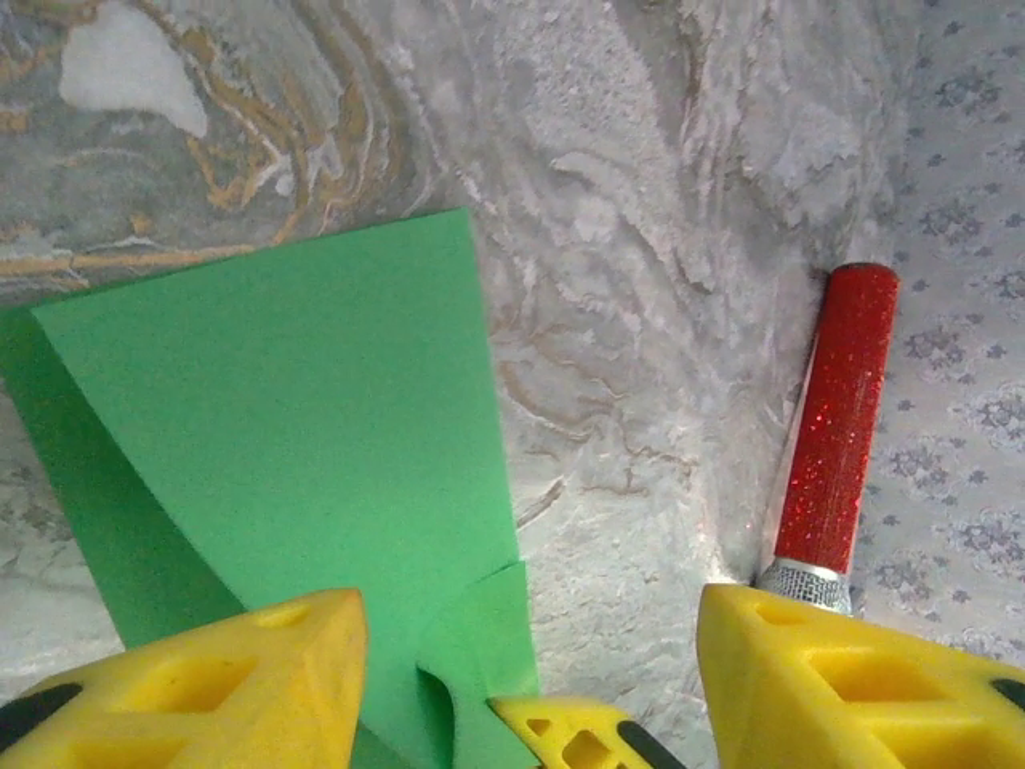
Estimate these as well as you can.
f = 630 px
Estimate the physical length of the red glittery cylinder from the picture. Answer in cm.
18.1
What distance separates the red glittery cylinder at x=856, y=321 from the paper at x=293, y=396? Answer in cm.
34.7
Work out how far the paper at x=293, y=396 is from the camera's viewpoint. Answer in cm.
12.8
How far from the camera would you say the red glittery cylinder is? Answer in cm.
37.0
